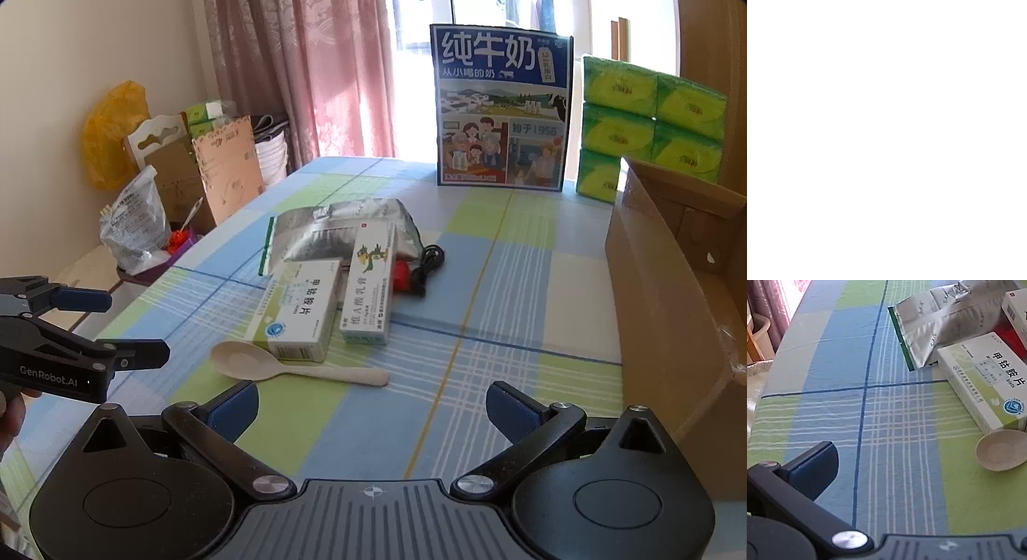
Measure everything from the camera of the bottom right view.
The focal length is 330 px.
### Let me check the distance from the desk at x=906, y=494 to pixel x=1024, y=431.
11.8 centimetres.

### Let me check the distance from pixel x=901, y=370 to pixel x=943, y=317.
7.4 centimetres.

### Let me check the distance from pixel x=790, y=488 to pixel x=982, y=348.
28.9 centimetres.

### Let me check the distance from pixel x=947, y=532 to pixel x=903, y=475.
6.5 centimetres.

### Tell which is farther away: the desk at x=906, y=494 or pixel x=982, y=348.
Pixel x=982, y=348.

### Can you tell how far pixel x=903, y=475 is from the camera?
28.2 centimetres.

